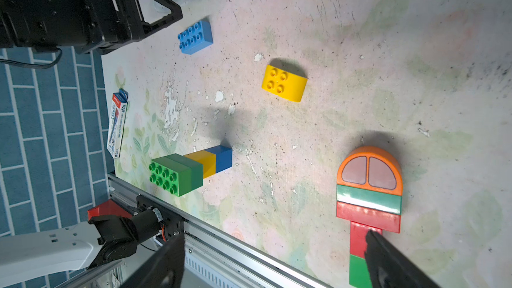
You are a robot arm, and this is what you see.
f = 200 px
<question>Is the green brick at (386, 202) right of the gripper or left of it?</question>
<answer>right</answer>
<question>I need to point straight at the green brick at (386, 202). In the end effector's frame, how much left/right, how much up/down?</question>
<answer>right: 0.115 m, then down: 0.063 m</answer>
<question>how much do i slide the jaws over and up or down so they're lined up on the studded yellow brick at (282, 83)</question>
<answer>right: 0.014 m, then up: 0.020 m</answer>
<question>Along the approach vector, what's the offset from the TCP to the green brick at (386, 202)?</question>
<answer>0.086 m</answer>
